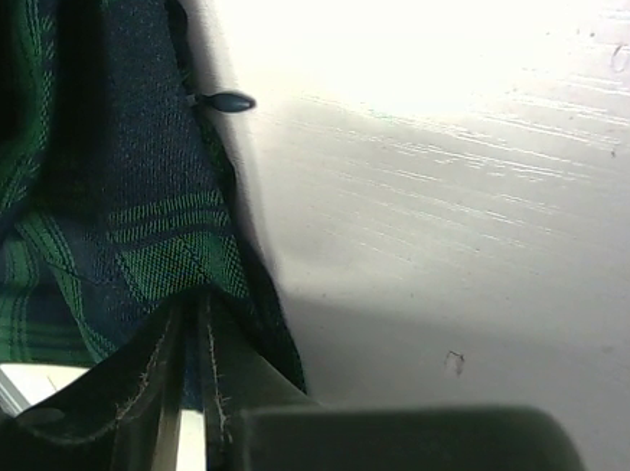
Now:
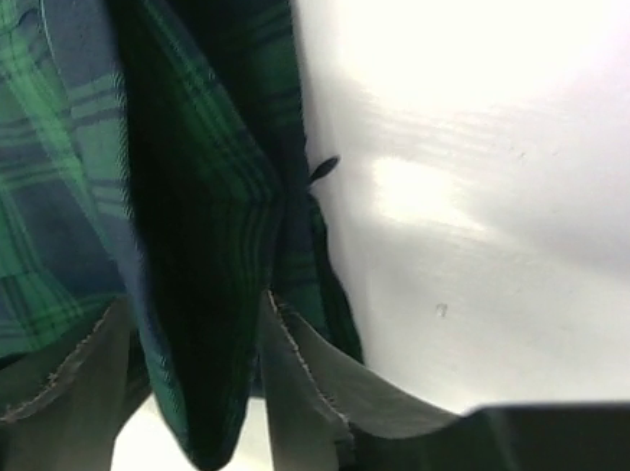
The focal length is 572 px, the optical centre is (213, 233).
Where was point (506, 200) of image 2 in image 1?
[507, 165]
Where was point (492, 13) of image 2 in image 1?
out of view
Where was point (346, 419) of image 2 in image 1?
on the gripper
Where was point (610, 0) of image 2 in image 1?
out of view
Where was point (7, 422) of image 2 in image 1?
on the gripper
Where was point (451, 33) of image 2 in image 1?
out of view
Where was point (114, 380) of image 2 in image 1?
on the gripper
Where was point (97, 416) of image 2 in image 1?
on the gripper
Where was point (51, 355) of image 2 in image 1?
on the gripper
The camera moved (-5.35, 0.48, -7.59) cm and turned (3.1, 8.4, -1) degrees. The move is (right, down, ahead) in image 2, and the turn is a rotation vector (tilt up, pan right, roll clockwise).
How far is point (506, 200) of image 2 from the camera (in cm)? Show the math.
Match in image 1: (507, 165)
Lens distortion: small
Corrected for the turn = (507, 165) rotated by (-3.1, -8.4, 1) degrees = (407, 204)
Parallax in x = 407 − 506 = -99 px
Pixels from centre = 407 − 213 = 194 px
Depth = (focal length × move right − pixels from centre × move ahead) ÷ parallax = (572 × (-5.35) − 194 × (-7.59)) ÷ (-99) = (-3060.2 − (-1472.46)) ÷ (-99) = -1587.74 ÷ (-99) = 16.0 cm
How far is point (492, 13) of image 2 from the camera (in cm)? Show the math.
Match in image 1: out of view, so can't triangulate
Depth ≈ 14.2 cm
